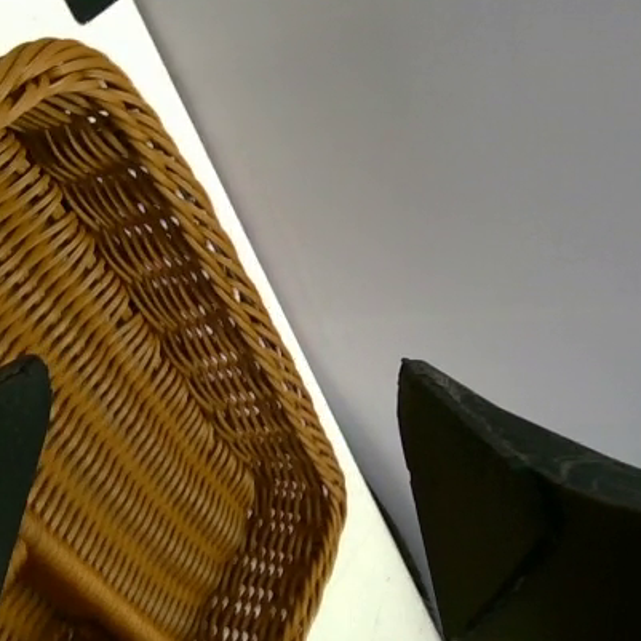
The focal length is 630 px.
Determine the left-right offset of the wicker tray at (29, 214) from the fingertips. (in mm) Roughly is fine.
left by 76
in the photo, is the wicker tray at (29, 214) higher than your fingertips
yes
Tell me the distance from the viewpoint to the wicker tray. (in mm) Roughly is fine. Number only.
236
